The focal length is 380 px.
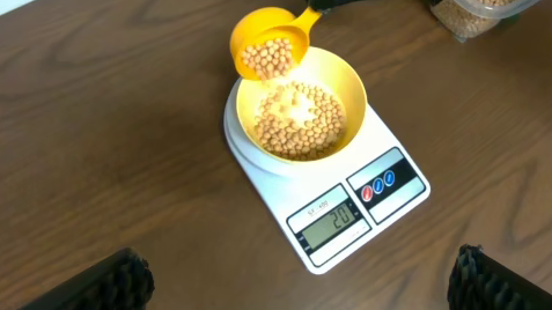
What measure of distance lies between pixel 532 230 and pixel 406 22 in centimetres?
28.9

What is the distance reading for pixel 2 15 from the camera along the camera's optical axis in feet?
1.597

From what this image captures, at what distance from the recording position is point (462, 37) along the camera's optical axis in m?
0.456

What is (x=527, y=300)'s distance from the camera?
2.69 inches

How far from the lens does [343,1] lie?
0.270 metres

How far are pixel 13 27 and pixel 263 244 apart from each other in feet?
1.349

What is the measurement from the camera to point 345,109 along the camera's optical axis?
0.374 metres

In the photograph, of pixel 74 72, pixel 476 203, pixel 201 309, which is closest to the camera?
pixel 201 309

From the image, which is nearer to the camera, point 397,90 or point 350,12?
point 397,90

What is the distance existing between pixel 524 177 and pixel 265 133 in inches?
11.44

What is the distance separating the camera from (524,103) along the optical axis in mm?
428

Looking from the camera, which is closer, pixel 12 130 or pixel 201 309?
pixel 201 309

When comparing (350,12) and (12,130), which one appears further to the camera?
(350,12)

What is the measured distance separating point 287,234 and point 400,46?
0.276 m

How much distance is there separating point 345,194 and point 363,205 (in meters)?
0.021

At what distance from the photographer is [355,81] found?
1.143 ft

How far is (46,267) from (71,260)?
2.2 centimetres

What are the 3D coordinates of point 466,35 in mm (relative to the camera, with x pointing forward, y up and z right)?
(449, 151, 240)

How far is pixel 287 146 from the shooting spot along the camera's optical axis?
0.366 metres

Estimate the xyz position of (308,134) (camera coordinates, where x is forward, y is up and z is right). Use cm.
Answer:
(37.5, 2.1, 3.3)

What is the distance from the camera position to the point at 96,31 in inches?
18.75

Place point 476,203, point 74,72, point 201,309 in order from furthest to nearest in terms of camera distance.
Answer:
1. point 74,72
2. point 476,203
3. point 201,309

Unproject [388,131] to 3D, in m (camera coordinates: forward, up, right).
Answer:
(0.397, 0.026, 0.121)
